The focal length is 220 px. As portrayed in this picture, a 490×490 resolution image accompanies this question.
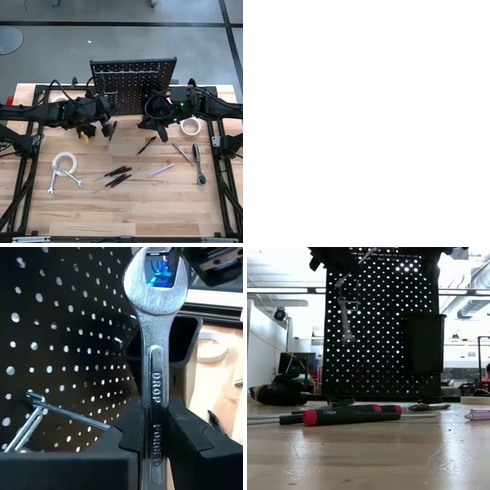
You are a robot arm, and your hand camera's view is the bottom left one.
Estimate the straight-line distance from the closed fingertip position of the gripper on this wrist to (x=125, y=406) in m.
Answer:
0.231

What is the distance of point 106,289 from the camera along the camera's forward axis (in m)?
0.253

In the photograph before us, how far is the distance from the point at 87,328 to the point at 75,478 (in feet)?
0.683

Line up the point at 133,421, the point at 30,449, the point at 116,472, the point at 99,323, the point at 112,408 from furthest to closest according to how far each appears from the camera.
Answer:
the point at 112,408 → the point at 99,323 → the point at 30,449 → the point at 133,421 → the point at 116,472

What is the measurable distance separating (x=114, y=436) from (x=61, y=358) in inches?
5.99

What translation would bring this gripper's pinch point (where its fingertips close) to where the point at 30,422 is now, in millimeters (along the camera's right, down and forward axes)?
(-87, 22, 64)

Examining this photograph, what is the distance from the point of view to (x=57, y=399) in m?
0.206

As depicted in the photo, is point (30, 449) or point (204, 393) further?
point (204, 393)

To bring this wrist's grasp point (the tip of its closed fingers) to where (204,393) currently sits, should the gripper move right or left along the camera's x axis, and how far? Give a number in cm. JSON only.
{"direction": "right", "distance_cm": 15.4}

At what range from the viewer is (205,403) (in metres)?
0.426

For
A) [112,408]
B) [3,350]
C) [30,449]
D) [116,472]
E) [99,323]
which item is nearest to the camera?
[116,472]

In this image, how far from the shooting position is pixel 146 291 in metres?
0.089

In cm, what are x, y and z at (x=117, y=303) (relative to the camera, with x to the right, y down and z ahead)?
(-0.4, -8.2, 27.6)

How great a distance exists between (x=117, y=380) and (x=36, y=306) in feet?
0.521

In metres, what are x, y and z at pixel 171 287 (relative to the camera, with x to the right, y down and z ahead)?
(0.021, -0.033, 0.089)

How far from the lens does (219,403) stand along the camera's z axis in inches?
16.45

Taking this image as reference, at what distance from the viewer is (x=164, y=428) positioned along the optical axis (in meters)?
0.090

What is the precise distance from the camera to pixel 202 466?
5.9cm

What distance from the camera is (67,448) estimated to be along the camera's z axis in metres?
0.226

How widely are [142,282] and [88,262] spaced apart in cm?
15.8

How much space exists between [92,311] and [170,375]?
112mm

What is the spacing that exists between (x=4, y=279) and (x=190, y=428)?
0.488ft

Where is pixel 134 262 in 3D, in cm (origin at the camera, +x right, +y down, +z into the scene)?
(0.5, -4.3, 8.8)

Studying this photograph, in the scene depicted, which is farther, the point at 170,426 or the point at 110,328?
the point at 110,328

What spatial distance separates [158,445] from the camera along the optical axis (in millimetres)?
89

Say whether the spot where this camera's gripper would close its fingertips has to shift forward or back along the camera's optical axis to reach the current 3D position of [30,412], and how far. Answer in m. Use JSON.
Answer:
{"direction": "forward", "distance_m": 0.070}

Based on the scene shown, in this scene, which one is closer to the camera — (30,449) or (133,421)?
(133,421)
